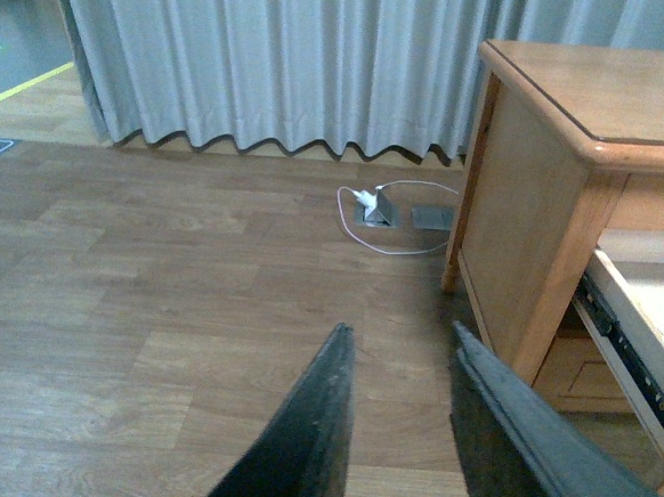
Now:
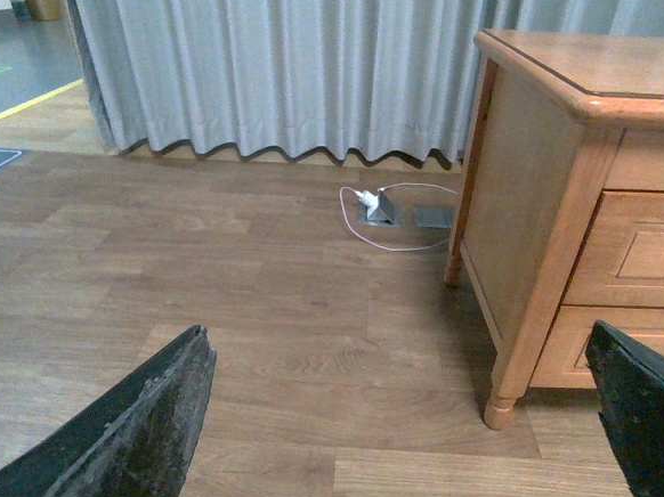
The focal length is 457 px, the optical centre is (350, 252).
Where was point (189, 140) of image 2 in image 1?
[185, 132]
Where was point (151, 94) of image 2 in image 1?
[145, 86]
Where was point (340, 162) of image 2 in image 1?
[338, 157]
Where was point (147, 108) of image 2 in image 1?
[142, 101]
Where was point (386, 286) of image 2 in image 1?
[382, 293]
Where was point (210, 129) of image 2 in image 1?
[206, 121]
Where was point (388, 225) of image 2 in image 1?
[386, 226]
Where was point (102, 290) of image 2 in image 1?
[96, 294]
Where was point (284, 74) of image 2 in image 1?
[282, 68]
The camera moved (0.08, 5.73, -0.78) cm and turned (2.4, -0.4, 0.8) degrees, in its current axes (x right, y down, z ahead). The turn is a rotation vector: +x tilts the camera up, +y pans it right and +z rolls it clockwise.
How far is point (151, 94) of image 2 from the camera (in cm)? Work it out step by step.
Match in image 1: (145, 86)
Lens distortion: small
Corrected for the turn = (145, 86) rotated by (-2.4, 0.4, -0.8) degrees = (150, 111)
Parallax in y = 111 − 94 = 17 px
Pixels from centre = 111 − 252 = -141 px
Depth = (focal length × move down − pixels from centre × move ahead) / parallax = (457 × 5.73 − (-141) × (-0.78)) / 17 = (2618.61 − 109.98) / 17 = 2508.63 / 17 = 147.6 cm
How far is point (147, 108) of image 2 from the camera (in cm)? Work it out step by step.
Match in image 1: (142, 101)
Lens distortion: small
Corrected for the turn = (142, 101) rotated by (-2.4, 0.4, -0.8) degrees = (147, 125)
Parallax in y = 125 − 108 = 17 px
Pixels from centre = 125 − 252 = -127 px
Depth = (focal length × move down − pixels from centre × move ahead) / parallax = (457 × 5.73 − (-127) × (-0.78)) / 17 = (2618.61 − 99.06) / 17 = 2519.55 / 17 = 148.2 cm
